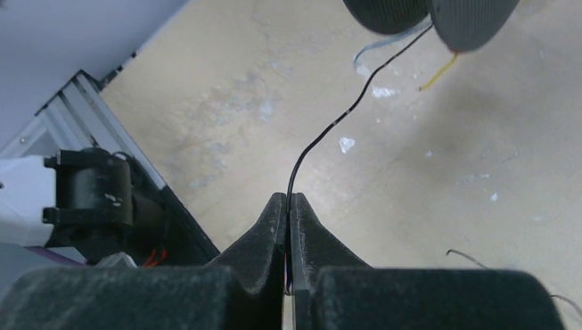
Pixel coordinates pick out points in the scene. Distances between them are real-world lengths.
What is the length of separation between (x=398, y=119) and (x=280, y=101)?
141 millimetres

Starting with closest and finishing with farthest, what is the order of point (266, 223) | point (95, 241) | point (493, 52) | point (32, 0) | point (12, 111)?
point (266, 223), point (95, 241), point (493, 52), point (32, 0), point (12, 111)

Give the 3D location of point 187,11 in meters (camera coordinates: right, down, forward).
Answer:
(-0.152, -0.226, 0.564)

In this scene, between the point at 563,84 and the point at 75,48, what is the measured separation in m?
0.616

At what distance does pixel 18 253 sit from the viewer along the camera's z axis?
50.2 cm

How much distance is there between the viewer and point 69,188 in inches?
12.67

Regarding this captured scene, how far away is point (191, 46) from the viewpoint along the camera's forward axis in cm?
53.8

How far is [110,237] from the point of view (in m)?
0.337

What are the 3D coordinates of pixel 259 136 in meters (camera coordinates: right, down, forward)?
(-0.037, -0.033, 0.455)

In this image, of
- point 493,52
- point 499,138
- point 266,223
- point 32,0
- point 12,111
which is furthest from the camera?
point 12,111

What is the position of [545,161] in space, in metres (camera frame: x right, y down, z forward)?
(0.233, -0.003, 0.351)

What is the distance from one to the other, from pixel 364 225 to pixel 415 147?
9.5 centimetres

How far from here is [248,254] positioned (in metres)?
0.087

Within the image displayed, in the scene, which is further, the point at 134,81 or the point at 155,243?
the point at 134,81

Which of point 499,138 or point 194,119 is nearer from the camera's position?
point 499,138

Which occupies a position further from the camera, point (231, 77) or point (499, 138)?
point (231, 77)

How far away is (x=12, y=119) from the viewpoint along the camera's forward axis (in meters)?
0.568

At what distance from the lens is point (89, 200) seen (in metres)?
0.323

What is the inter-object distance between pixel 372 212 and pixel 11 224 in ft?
1.006

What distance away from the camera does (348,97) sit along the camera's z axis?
436 millimetres

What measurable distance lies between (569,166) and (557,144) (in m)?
0.023

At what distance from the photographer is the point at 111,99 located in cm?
55.3

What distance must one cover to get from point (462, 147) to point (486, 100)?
5.6cm
